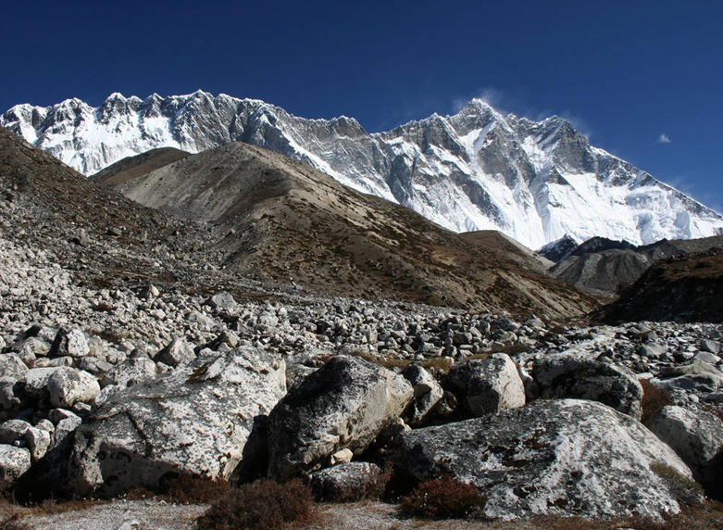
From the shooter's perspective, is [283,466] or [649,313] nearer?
[283,466]

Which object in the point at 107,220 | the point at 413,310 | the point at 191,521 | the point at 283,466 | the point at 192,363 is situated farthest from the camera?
the point at 107,220

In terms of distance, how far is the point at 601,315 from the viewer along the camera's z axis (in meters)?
52.6

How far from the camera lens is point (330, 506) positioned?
9119 mm

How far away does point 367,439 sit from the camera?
10709 millimetres

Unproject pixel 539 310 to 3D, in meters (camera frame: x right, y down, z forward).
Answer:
(26.14, 6.75, 74.04)

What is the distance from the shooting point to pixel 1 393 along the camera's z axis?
12092 mm

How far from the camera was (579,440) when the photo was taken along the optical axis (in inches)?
360

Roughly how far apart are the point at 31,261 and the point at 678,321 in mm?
49170

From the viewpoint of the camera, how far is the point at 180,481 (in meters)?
9.52

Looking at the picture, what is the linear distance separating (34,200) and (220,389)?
46.7m

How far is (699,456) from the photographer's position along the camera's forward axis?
963cm

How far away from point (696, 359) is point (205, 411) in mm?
15055

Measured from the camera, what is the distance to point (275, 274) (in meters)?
57.1

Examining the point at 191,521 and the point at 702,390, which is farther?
the point at 702,390

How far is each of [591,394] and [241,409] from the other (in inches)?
312

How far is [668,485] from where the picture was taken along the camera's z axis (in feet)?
28.1

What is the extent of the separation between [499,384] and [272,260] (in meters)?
51.8

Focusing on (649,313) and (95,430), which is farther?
(649,313)

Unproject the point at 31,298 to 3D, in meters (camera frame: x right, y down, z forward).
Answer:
(-15.24, 1.56, 23.31)

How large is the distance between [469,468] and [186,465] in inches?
210

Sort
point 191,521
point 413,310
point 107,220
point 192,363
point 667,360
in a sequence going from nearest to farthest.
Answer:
1. point 191,521
2. point 192,363
3. point 667,360
4. point 413,310
5. point 107,220

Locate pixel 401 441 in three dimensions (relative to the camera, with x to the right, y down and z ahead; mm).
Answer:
(822, 3642, 10410)
